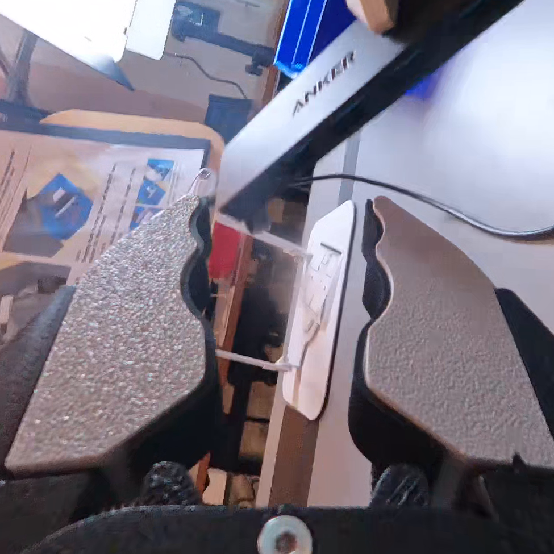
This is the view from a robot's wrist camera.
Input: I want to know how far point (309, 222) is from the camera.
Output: 65.6 cm.
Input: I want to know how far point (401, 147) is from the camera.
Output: 38.7 cm.
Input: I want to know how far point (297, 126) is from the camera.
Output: 13.5 cm.
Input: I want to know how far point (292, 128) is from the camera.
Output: 13.6 cm.
